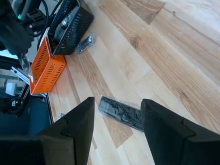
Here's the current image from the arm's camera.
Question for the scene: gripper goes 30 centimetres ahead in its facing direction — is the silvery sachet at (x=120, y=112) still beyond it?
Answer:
No.
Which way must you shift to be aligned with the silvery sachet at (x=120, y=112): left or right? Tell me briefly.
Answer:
To grasp the silvery sachet at (x=120, y=112), the jaws have to slide right.
